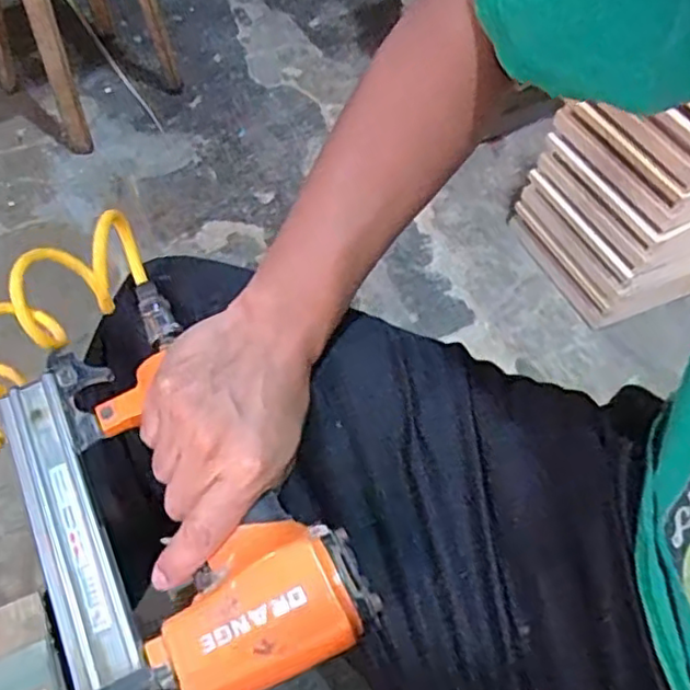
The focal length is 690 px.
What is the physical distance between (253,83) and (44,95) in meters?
0.45

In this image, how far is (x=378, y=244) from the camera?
423 mm

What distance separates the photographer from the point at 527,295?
1.14m

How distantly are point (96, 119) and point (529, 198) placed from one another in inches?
32.16

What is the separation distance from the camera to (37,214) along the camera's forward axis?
3.878ft

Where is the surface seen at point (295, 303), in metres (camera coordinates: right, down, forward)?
(-0.031, -0.025, 0.408)

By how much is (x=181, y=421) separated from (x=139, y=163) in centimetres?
99.2

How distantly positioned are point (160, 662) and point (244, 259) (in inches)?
33.71

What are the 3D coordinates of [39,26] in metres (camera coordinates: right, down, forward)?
(-0.514, -0.537, 1.078)

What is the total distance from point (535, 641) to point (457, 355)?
0.18m

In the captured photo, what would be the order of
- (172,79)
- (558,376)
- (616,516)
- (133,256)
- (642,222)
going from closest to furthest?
(616,516) → (133,256) → (642,222) → (558,376) → (172,79)

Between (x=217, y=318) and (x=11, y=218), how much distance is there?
37.23 inches

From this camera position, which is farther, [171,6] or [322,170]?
[171,6]

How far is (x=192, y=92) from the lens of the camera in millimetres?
1348

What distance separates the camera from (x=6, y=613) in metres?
0.41

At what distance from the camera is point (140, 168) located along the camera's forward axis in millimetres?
1242

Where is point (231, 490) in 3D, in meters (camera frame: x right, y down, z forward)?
(-0.062, 0.077, 0.376)

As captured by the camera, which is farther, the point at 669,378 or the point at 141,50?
the point at 141,50

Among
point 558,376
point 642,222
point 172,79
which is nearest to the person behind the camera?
point 642,222

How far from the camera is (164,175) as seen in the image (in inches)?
48.75

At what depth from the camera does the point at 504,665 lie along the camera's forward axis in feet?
1.26

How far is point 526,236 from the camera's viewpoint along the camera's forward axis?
1174 millimetres

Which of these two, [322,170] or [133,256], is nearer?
[322,170]
